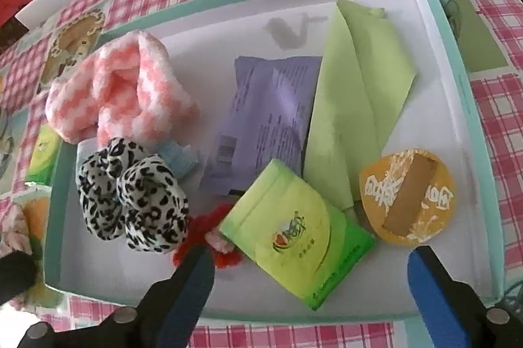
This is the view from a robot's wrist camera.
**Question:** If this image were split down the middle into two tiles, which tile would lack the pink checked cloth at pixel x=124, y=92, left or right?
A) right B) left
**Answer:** A

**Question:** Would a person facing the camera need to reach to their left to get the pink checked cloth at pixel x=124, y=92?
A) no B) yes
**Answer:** A

